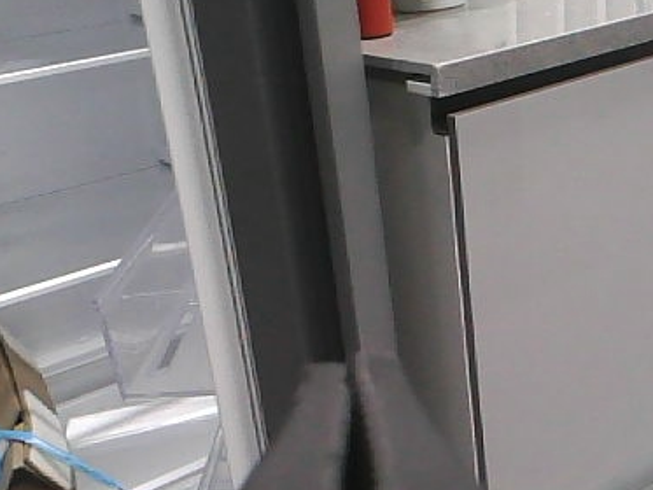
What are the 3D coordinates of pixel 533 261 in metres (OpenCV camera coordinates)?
(0.298, 0.024, 1.233)

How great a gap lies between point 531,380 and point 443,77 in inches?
19.94

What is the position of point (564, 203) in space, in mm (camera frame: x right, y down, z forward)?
(347, -60, 1238)

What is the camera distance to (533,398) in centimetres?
129.7

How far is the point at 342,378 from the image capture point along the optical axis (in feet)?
0.36

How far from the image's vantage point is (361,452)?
9.3cm

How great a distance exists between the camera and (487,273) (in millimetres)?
1187

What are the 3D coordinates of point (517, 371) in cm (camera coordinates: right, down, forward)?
(27.9, 18.5, 126.4)

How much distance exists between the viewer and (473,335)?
1193mm

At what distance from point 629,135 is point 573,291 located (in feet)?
0.82

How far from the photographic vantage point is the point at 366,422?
0.10 metres

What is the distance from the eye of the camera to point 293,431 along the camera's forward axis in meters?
0.09

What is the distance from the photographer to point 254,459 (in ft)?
2.33

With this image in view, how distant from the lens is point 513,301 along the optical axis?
1.23 m
